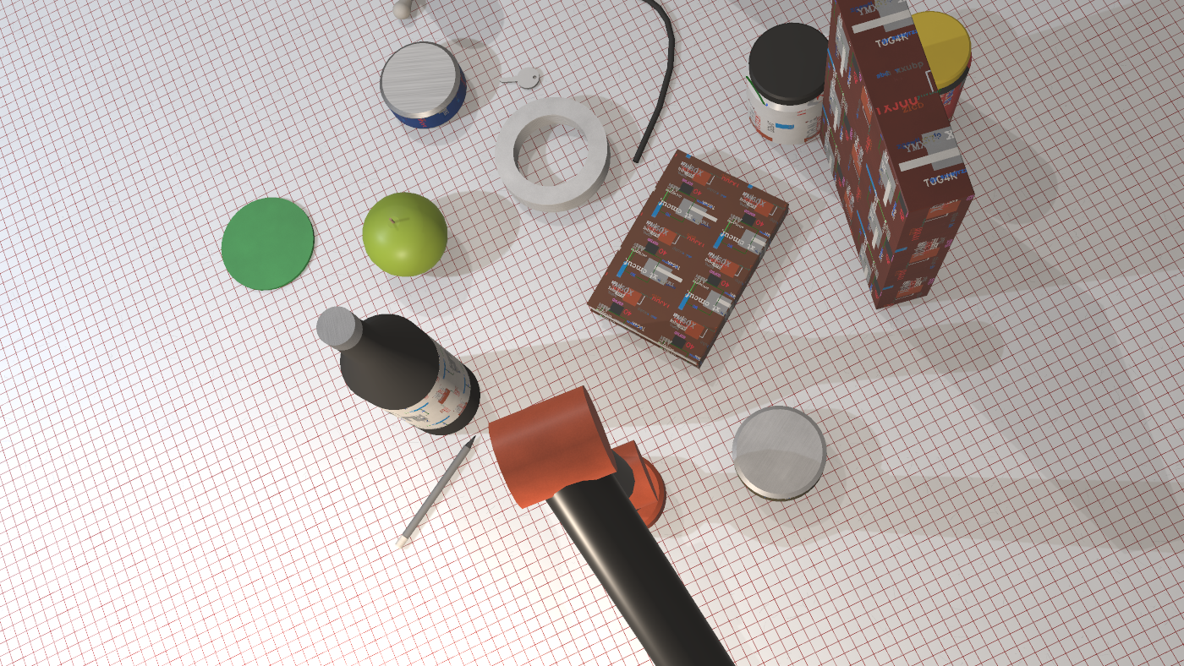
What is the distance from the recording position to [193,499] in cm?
120.3

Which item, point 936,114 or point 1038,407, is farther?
point 1038,407

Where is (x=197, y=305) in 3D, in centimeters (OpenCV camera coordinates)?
(-40.6, -2.8, 125.0)

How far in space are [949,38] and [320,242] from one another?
64.1 cm

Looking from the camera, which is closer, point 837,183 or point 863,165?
point 863,165

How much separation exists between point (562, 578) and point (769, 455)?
0.225 metres

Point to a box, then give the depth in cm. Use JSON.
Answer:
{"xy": [890, 149], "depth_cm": 88.5}

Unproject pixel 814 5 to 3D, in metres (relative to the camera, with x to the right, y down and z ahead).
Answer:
(0.225, -0.331, 1.226)

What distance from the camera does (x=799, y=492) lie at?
1.087 metres

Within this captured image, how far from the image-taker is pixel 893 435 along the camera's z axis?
1118mm

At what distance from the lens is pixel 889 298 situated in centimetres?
111.6

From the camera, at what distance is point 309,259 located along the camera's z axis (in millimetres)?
1242

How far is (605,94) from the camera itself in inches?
48.72

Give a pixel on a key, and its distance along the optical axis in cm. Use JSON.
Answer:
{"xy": [524, 79], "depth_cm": 125.0}

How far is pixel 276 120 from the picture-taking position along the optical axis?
50.60 inches

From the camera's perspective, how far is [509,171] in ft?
3.961

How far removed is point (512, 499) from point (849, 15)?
0.538 m

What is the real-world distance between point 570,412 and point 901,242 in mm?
366

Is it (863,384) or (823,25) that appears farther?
(823,25)
